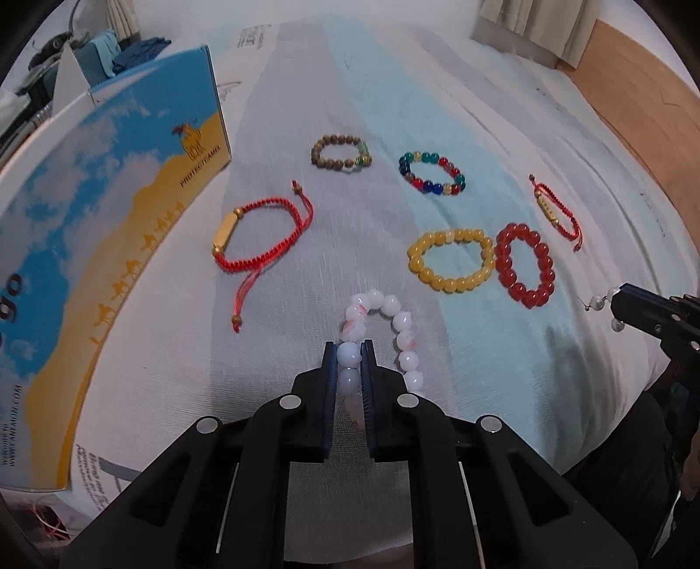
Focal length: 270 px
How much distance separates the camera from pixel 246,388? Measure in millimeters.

134

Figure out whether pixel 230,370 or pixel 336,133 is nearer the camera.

pixel 230,370

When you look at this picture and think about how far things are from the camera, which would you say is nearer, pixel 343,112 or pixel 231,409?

pixel 231,409

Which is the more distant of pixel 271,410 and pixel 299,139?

pixel 299,139

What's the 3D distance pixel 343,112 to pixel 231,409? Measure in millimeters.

332

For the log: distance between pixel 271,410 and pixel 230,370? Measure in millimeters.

81

